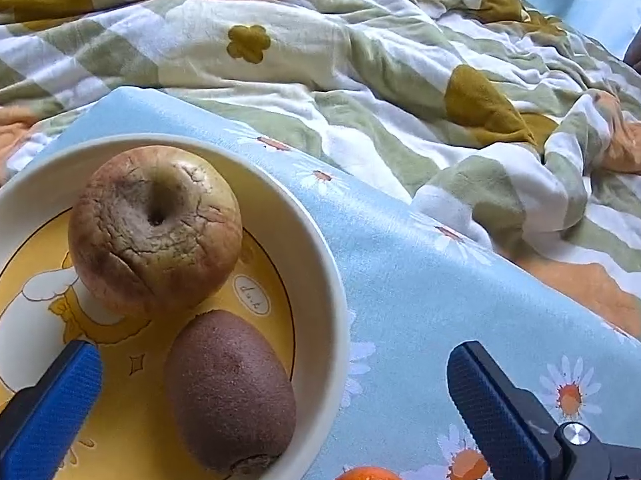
**Is the wrinkled brown apple over 10 centimetres wide?
(1) No
(2) Yes**
1

**Which direction in the image, down or up, should the wrinkled brown apple be moved toward the brown kiwi?
(1) up
(2) down**
2

**Camera stays still; the wrinkled brown apple moves. Right or left to be horizontally centred?
(1) right
(2) left**
1

